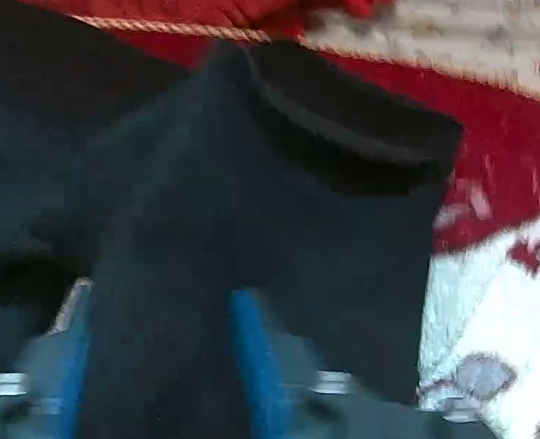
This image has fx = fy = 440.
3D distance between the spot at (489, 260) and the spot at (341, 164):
80 mm.
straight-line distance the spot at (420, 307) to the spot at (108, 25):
246 mm.
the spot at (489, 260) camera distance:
178 mm.
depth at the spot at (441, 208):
189 mm.
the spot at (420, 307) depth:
162 mm.
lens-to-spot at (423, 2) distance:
301 mm.
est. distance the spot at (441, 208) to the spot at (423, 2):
198 mm.
